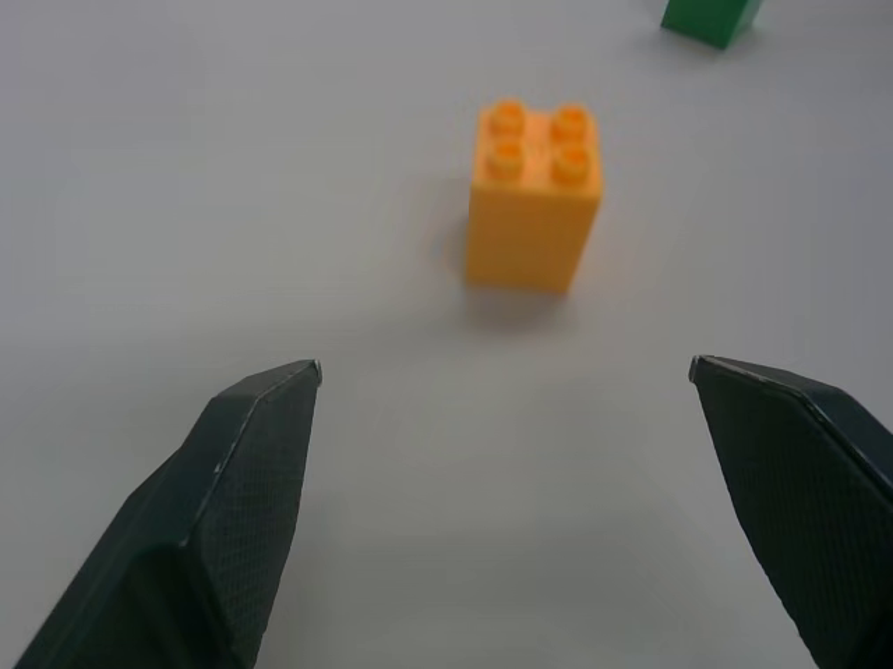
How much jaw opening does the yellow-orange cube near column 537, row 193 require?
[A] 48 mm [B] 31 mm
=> [B] 31 mm
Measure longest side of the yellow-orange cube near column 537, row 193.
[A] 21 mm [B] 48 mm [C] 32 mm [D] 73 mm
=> [B] 48 mm
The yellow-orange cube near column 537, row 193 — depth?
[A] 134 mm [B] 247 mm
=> [A] 134 mm
